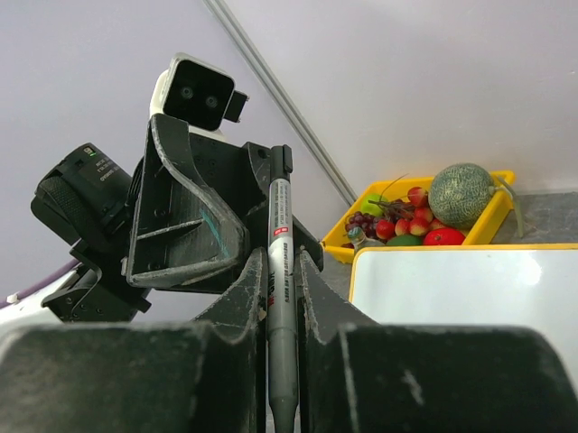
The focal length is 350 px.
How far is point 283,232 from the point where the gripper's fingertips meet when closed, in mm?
12

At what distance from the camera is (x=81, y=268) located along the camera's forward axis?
31.8 centimetres

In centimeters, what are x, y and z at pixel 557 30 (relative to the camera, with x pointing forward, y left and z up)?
(48.3, -37.3, 25.8)

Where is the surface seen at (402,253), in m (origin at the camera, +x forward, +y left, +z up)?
(0.465, -0.152, -0.047)

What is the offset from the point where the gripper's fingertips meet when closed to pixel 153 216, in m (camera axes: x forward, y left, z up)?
(0.044, 0.072, 0.018)

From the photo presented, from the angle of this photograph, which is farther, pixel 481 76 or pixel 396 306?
pixel 481 76

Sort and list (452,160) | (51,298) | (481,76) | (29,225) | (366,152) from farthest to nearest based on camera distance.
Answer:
(366,152), (452,160), (29,225), (481,76), (51,298)

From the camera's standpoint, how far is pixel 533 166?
64.1cm

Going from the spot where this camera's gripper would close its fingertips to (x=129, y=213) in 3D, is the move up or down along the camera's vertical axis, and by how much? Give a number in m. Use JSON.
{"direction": "up", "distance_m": 0.021}

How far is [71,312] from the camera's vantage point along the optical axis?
0.288 m

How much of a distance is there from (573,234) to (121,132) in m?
0.853

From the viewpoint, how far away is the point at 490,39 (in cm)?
54.3

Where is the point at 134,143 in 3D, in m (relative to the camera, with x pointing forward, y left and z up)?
(0.770, 0.336, 0.161)

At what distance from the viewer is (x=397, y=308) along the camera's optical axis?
1.486ft

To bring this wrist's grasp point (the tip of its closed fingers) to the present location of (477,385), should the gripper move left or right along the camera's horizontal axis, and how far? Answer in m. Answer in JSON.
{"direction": "right", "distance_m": 0.019}

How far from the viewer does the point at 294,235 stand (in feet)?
0.542

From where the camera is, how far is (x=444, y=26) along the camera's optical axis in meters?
0.575

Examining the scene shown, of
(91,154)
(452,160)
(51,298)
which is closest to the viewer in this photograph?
(91,154)

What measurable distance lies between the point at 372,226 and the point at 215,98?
60.2cm

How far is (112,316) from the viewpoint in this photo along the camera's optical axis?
290 mm

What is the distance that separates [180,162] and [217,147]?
0.168ft

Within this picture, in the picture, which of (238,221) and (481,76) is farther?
(481,76)

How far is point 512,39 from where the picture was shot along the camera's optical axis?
0.524m

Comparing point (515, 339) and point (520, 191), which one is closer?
point (515, 339)

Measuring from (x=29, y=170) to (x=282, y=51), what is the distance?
604 mm

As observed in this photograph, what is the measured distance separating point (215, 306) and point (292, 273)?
1.72 inches

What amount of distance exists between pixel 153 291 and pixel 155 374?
2.737 feet
